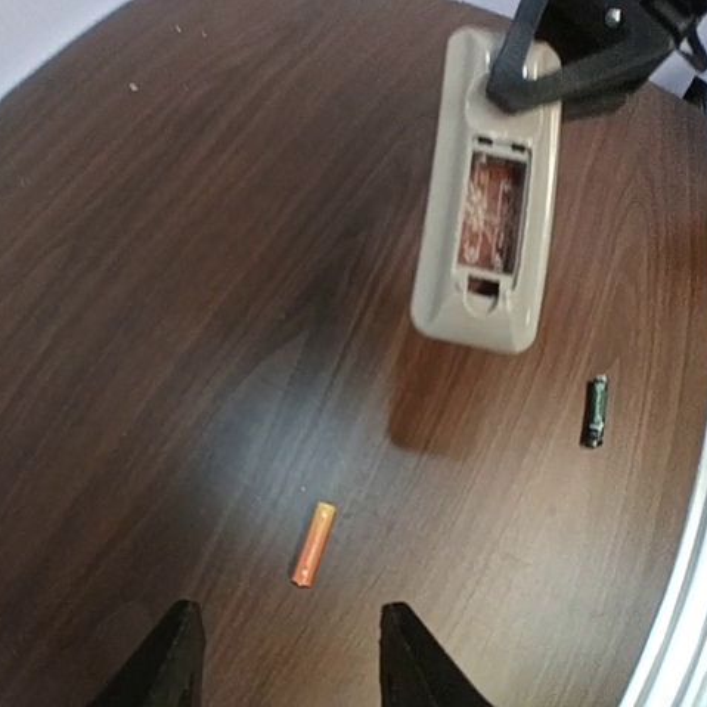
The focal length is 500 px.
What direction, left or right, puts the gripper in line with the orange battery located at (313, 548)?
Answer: right
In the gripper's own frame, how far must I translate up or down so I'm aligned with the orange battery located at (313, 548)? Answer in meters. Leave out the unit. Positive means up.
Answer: -0.098
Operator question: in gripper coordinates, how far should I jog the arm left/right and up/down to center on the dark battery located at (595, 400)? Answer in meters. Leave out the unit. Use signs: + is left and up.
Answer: [-0.180, -0.036]
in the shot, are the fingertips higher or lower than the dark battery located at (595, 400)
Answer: lower
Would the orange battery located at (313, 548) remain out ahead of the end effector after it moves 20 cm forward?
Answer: no
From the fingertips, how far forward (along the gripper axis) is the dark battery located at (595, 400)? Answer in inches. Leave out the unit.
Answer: 6.4
